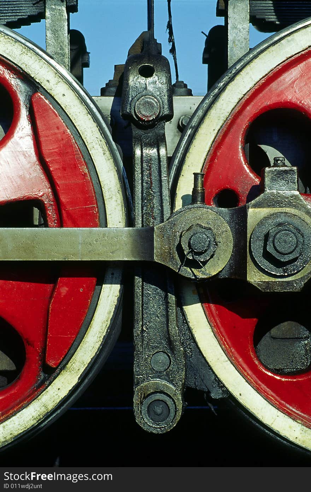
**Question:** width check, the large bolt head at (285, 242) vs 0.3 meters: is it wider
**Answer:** no

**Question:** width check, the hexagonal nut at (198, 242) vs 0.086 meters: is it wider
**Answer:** yes

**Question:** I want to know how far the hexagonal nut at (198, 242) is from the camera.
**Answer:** 2.35 meters

